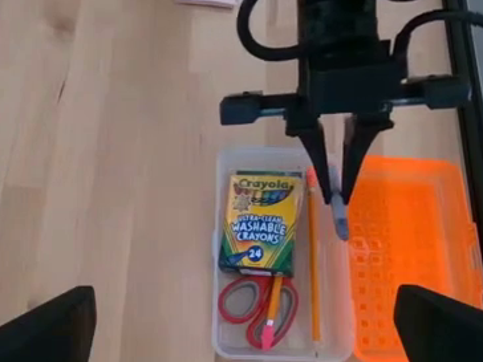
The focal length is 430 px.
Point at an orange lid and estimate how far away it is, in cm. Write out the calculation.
Pixel: (414, 234)
Edge pixels: (350, 262), (477, 254)
Span in pixels = √((477 − 350)² + (262 − 254)²) = 127 px
True span ≈ 13.4 cm
Depth = focal length × true span / span in pixels = 430 × 13.4 / 127 = 45.4 cm
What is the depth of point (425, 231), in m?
0.477
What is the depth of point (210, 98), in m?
0.511
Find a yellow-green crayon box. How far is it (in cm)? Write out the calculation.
Pixel: (267, 192)
Edge pixels: (254, 273), (267, 171)
Span in pixels = √((267 − 254)² + (273 − 171)²) = 103 px
True span ≈ 10.7 cm
Depth = focal length × true span / span in pixels = 430 × 10.7 / 103 = 44.7 cm
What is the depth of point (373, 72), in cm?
28.0
